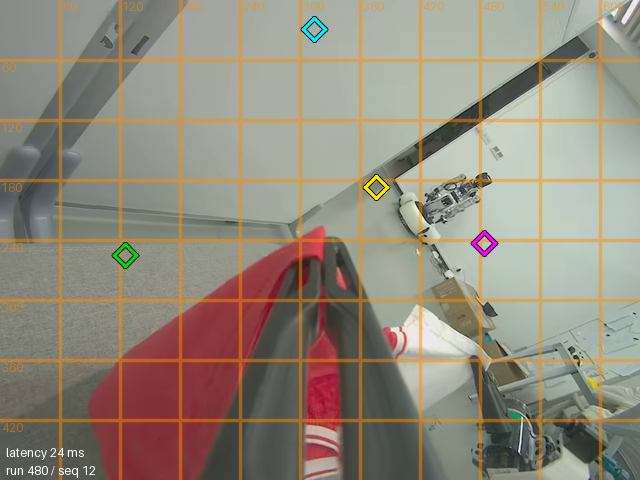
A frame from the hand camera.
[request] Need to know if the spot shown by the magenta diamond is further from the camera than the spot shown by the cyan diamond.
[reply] Yep.
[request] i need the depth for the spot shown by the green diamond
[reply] 0.41 metres.
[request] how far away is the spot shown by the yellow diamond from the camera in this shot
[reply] 3.77 metres.
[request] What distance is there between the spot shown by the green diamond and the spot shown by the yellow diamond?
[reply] 3.53 metres.
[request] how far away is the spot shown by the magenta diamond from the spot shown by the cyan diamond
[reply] 3.69 metres.
